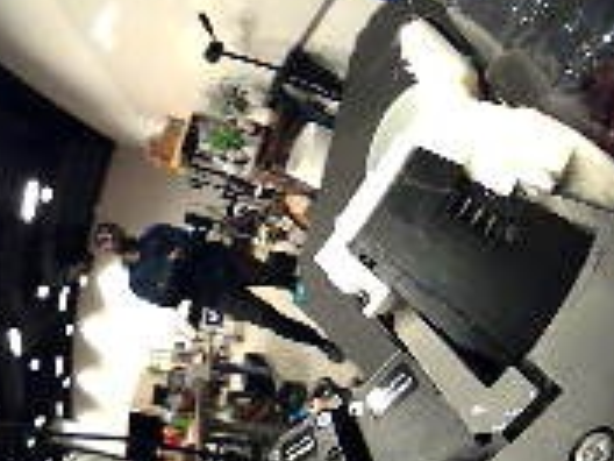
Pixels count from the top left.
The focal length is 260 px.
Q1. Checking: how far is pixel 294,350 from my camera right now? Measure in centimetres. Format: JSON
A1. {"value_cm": 301.2}

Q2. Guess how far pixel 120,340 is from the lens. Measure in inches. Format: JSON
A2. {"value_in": 196.8}

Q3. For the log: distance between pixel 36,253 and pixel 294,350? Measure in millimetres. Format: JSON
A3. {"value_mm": 4545}

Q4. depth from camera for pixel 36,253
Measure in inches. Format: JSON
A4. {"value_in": 129.3}

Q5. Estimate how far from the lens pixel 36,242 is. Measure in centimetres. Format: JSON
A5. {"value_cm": 331.0}

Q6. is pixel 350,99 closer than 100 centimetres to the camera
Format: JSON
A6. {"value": true}

